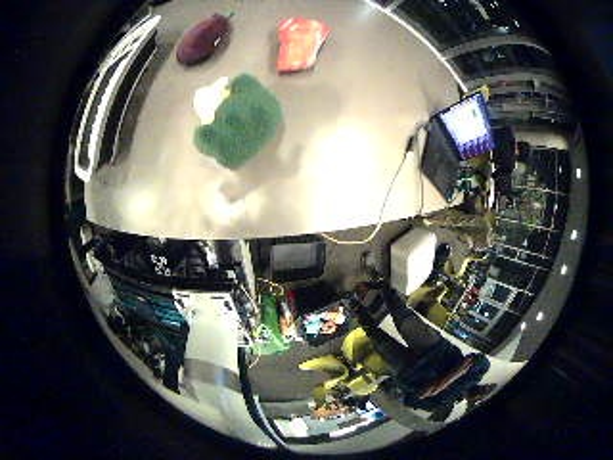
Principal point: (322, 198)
What's the camera depth reading for the pale table at [345, 135]? Report lengths in inches. A rough figure will do.
Answer: 13 in
How far does the spot at pixel [370, 305] sit from the cream stem at [209, 100]? Report lengths in inches. A rough figure will do.
Answer: 87 in
Could you check which is nearer to the camera, the spot at pixel [393, 104] or the cream stem at [209, 100]?
Answer: the cream stem at [209, 100]
Measure the spot at pixel [437, 303] to the pale table at [345, 135], straight line. Report lengths in inches. A rough figure will do.
Answer: 111 in
Verify: the spot at pixel [284, 154] has smaller depth from the camera than the spot at pixel [370, 305].
Answer: yes
